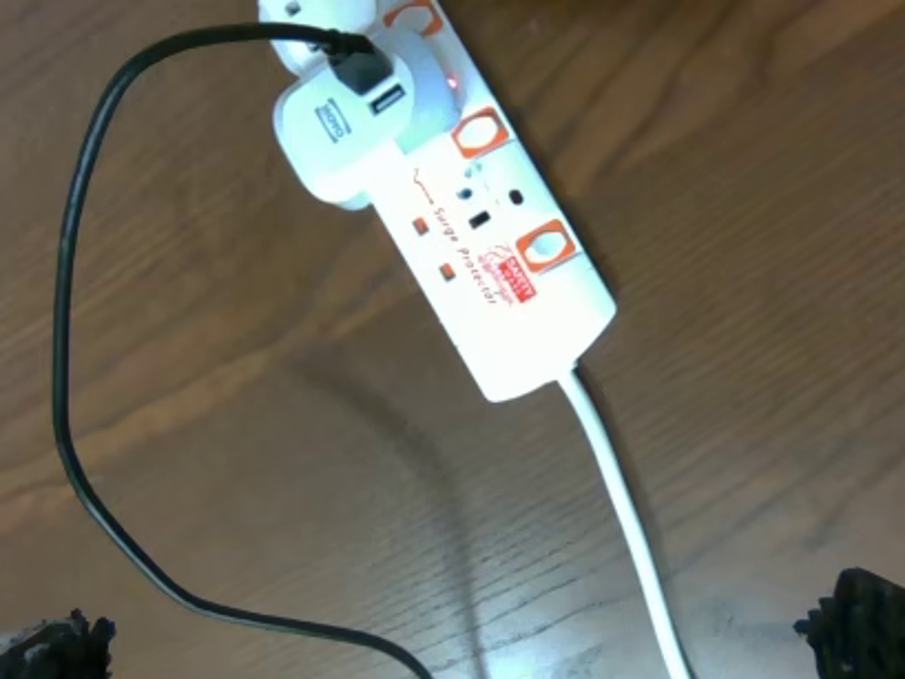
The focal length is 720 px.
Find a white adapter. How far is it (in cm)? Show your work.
Location: (410, 151)
Opposite edges: (369, 90), (546, 384)
Span in pixels = √((546 − 369)² + (384 − 90)²) = 343 px
Physical span ≈ 13.2 cm
Distance = focal length × physical span / span in pixels = 720 × 13.2 / 343 = 27.7 cm
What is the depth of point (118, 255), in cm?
35.6
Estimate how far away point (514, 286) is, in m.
0.293
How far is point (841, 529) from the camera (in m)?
0.298
